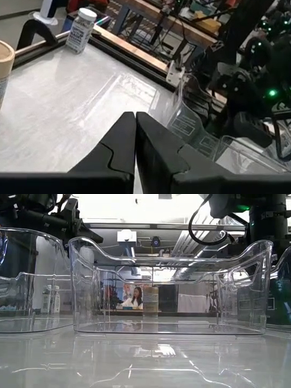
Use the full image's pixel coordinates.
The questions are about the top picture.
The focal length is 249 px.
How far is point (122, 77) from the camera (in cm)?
64.4
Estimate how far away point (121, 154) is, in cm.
6.6
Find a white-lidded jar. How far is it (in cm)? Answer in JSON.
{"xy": [82, 29], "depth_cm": 61.5}
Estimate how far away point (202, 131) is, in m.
0.465
